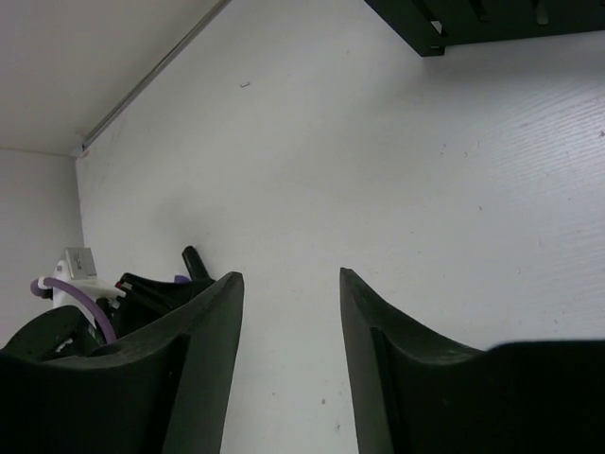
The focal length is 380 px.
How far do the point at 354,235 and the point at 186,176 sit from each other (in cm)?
28.6

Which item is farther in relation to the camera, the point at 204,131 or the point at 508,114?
the point at 204,131

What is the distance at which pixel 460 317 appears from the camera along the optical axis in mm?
294

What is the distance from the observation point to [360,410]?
0.318 feet

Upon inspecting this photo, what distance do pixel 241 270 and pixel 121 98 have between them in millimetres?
426

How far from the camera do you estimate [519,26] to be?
0.24m

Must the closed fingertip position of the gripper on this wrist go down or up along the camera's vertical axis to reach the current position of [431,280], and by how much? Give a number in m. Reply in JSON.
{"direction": "down", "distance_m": 0.023}

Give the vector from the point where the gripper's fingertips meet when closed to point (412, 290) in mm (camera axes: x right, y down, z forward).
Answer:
(98, 33, 170)

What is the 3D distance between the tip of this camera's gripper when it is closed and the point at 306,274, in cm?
24.3

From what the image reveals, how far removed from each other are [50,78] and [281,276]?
0.49 m

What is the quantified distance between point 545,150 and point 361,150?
0.15m

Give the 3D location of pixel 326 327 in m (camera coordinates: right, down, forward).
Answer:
(0.022, 0.098, 0.374)

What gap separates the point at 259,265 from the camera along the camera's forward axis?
1.422 feet

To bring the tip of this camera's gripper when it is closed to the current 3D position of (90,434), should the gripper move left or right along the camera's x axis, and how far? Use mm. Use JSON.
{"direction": "left", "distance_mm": 24}

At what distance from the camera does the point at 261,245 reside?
0.43 metres

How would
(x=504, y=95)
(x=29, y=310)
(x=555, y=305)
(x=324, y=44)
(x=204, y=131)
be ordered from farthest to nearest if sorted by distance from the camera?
(x=29, y=310)
(x=204, y=131)
(x=324, y=44)
(x=504, y=95)
(x=555, y=305)

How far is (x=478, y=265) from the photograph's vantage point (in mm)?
286

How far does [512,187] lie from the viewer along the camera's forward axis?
0.27 m

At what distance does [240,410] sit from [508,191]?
0.38 meters

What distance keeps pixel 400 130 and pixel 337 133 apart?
6.6 cm

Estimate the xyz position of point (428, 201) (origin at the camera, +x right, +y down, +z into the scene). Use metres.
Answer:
(0.103, -0.023, 0.310)

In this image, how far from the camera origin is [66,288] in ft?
1.07

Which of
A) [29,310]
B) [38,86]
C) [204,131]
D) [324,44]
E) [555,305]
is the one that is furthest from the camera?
[29,310]

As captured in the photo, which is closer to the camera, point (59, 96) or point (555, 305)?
point (555, 305)

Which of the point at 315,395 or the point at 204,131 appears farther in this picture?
the point at 204,131

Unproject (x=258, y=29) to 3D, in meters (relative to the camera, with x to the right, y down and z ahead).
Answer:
(-0.054, -0.236, 0.439)

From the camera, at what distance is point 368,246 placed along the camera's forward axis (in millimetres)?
345
